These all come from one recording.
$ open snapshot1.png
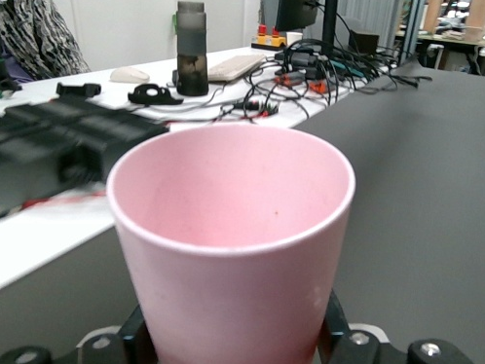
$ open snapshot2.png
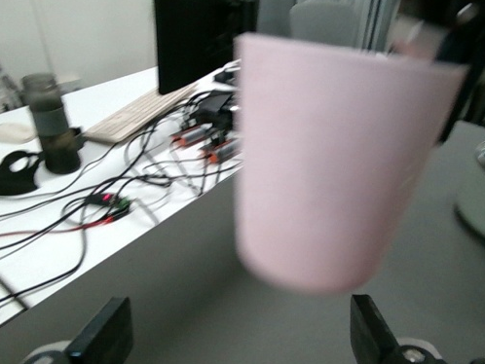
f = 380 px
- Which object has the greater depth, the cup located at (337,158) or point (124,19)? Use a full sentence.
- Comparing the cup located at (337,158) with point (124,19), the object at greater depth is point (124,19).
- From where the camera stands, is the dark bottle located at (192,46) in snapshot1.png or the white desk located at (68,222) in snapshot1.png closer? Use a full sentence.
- Between the dark bottle located at (192,46) in snapshot1.png and the white desk located at (68,222) in snapshot1.png, the one that comes first in depth is the white desk.
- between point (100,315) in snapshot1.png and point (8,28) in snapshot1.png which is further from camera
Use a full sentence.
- Of point (100,315) in snapshot1.png and point (8,28) in snapshot1.png, the one farther from the camera is point (8,28) in snapshot1.png.
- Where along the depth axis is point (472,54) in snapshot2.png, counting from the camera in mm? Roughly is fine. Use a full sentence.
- Along the camera's viewing axis, point (472,54) in snapshot2.png is 188 millimeters out.
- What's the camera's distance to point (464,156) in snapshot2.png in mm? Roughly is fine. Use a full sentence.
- The estimated depth of point (464,156) in snapshot2.png from the camera is 966 millimeters.
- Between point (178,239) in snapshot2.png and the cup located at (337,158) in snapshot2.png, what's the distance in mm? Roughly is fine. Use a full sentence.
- In the real scene, point (178,239) in snapshot2.png and the cup located at (337,158) in snapshot2.png are separated by 586 millimeters, point to point.
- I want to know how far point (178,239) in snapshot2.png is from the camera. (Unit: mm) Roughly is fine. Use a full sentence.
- From where the picture was taken, point (178,239) in snapshot2.png is about 700 millimeters away.
